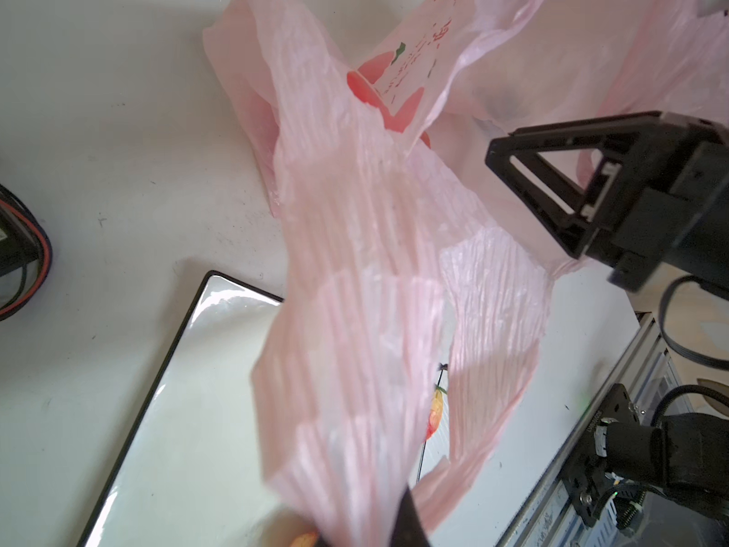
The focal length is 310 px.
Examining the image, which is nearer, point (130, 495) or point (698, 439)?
point (130, 495)

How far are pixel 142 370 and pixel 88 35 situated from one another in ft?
0.77

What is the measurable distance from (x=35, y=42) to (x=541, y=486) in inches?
23.19

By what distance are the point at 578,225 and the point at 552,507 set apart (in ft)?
1.15

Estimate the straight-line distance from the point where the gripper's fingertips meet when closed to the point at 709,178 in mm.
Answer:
158

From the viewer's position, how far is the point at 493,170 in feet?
0.61

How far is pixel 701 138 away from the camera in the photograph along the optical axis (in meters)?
0.12

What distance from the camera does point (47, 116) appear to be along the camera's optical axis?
21.2cm

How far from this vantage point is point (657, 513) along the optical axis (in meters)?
0.43

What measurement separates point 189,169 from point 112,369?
0.14 metres

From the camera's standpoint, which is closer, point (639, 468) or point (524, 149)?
point (524, 149)

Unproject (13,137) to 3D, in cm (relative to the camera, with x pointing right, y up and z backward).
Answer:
(-22.2, 8.1, -20.1)

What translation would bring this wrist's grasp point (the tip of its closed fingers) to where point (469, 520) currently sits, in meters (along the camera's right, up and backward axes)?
(0.100, -0.175, -0.201)

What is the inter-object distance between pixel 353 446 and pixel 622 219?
15.4 cm

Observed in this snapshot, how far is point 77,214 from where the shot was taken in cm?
20.7

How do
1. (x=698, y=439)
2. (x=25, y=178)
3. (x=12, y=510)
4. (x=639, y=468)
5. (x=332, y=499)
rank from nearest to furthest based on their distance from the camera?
1. (x=332, y=499)
2. (x=12, y=510)
3. (x=25, y=178)
4. (x=698, y=439)
5. (x=639, y=468)

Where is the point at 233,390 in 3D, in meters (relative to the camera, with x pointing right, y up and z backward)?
(-0.092, -0.077, -0.219)

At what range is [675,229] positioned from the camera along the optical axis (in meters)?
0.12

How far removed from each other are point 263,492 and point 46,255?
19.4cm

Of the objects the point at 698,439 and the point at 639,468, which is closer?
the point at 698,439

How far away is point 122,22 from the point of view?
0.25 metres

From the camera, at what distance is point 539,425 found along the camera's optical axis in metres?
0.37

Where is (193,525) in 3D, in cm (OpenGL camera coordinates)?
(-10.7, -14.7, -19.5)

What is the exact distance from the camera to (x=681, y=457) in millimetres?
308

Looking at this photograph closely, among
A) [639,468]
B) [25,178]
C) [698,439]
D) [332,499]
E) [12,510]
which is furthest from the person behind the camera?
[639,468]

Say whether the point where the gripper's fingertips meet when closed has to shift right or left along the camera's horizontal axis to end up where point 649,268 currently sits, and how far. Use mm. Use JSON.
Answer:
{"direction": "right", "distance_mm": 128}

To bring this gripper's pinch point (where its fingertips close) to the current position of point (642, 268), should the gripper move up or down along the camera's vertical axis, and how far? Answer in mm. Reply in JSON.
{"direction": "up", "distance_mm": 53}
